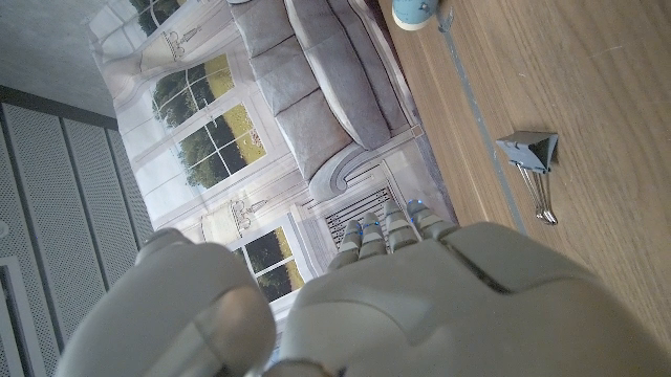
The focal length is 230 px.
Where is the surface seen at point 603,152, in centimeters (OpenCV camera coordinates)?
(20.7, -3.0, 17.8)

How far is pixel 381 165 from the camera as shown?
643 millimetres

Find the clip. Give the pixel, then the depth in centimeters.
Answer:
(532,155), 22.5 centimeters

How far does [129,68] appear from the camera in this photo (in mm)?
795

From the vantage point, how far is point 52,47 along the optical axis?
103.3 cm

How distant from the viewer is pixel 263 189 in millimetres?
707

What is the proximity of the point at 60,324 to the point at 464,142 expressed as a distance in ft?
5.440

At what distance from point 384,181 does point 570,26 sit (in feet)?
1.569

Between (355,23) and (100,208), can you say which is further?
(100,208)

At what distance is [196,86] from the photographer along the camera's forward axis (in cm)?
71.2

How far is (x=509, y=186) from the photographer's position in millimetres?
322

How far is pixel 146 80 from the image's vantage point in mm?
763

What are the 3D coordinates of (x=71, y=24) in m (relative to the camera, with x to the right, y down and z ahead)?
(-1.082, -0.656, 0.977)

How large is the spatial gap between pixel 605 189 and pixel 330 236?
53.0 cm

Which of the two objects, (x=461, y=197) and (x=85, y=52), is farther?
(x=85, y=52)

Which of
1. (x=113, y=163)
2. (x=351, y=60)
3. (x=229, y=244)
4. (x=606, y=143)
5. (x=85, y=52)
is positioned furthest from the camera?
(x=113, y=163)

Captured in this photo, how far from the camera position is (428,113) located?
54.6 cm

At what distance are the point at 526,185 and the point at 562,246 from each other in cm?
6.9
